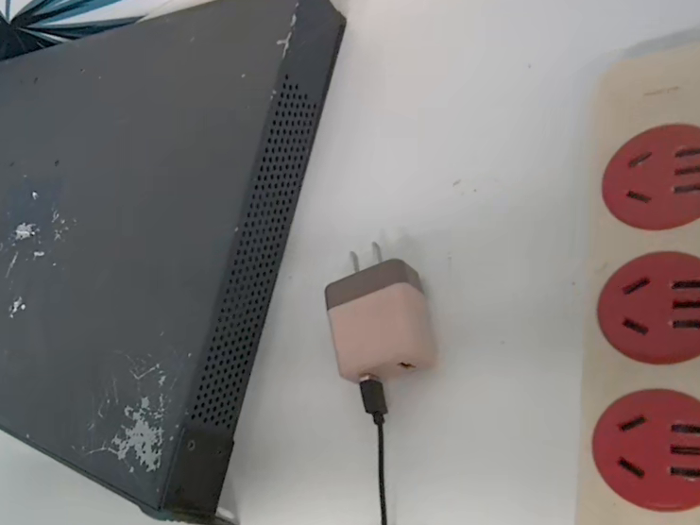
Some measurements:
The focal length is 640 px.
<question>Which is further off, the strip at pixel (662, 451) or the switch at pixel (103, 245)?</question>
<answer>The switch.</answer>
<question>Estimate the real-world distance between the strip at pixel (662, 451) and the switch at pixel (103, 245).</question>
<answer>31.0 cm.</answer>
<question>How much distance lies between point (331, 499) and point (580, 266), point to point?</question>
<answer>14.6 cm.</answer>
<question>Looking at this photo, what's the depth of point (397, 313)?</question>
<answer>29.9 cm.</answer>
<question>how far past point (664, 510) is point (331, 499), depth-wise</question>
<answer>8.2 cm.</answer>
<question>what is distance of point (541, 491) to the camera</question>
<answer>27.3 cm.</answer>
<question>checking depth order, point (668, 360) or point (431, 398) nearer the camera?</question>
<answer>Point (668, 360).</answer>
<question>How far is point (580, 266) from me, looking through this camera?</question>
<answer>29.7 cm.</answer>
